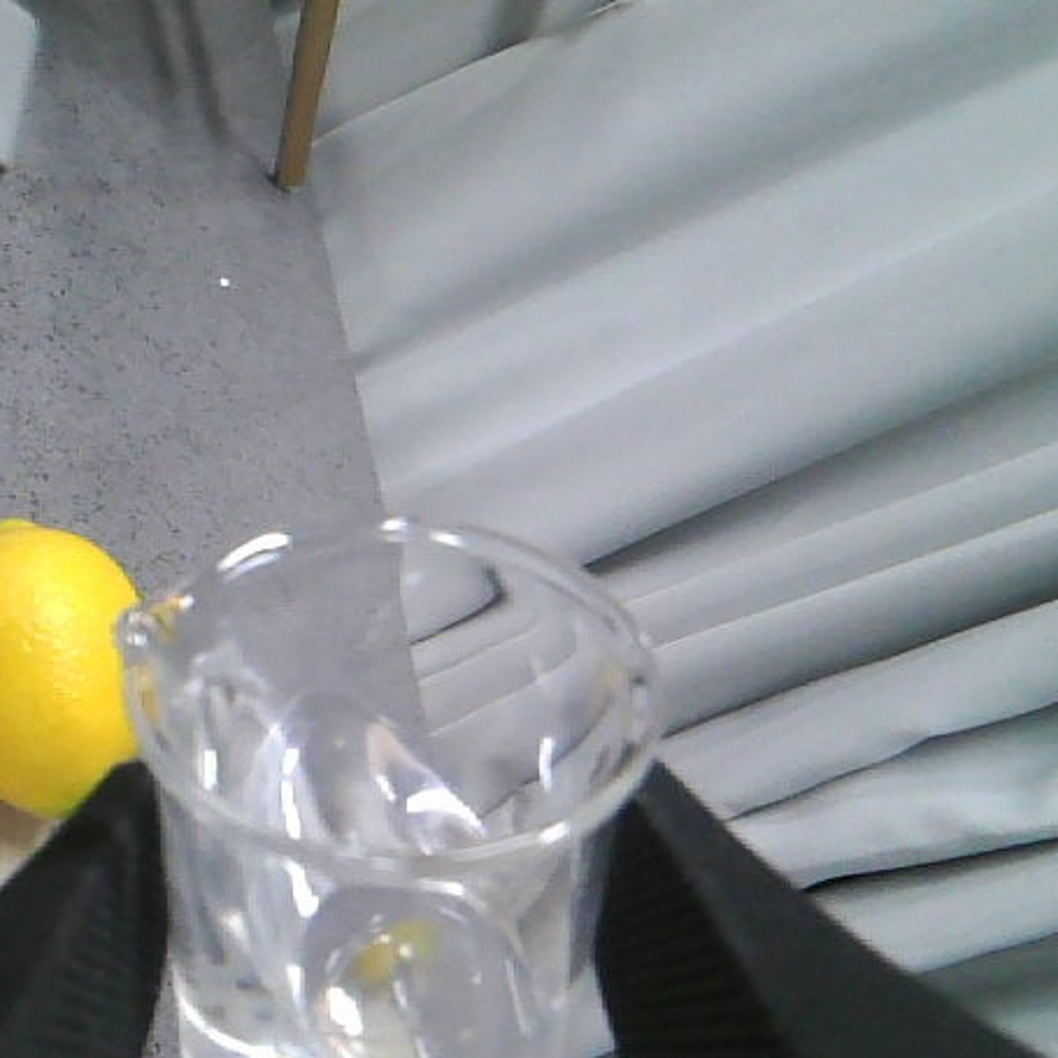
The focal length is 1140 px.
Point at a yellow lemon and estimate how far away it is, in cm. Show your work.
Position in the image: (12, 645)
Edges: (21, 807), (29, 523)
Size in pixels = sqrt((29 - 21)**2 + (807 - 523)**2) = 284 px
Actual size ~ 8.0 cm
Distance from the camera = focal length * actual size / size in pixels = 1140 * 8.0 / 284 = 32.1 cm
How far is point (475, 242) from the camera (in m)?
0.73
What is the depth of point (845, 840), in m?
0.52
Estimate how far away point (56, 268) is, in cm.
50.7
